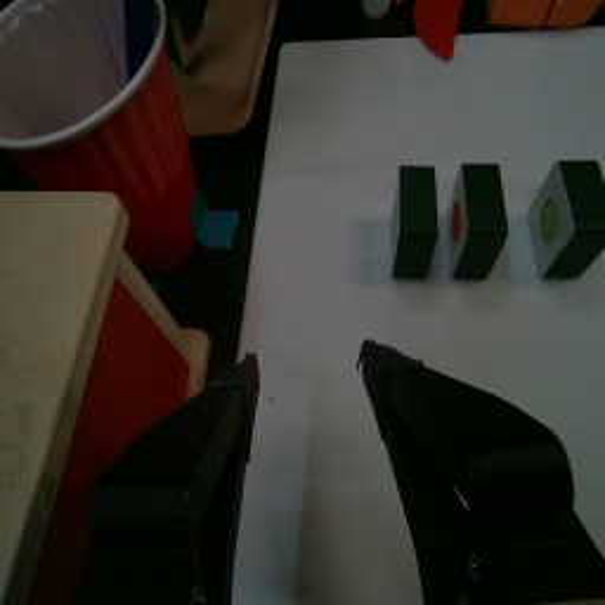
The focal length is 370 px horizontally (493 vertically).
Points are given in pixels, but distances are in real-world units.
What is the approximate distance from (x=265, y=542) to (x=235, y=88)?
0.25m

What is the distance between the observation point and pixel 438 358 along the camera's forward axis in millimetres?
198

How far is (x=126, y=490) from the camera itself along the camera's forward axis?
7.1 cm

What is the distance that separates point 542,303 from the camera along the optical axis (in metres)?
0.20

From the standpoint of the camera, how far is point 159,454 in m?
0.08

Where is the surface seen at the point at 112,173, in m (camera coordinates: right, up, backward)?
(-0.088, 0.047, -0.166)

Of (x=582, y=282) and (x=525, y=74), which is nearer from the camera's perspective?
(x=582, y=282)

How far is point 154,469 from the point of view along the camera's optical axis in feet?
0.25

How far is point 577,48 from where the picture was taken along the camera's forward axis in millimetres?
263

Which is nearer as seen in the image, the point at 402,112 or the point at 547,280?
the point at 547,280

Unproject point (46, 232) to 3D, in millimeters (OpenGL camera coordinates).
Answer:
(-91, 20, -127)

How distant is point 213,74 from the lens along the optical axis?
302 mm

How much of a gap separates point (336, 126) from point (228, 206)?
0.09 meters

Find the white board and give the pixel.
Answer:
[473,379]

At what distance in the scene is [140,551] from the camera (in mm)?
69

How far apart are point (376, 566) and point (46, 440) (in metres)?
0.14
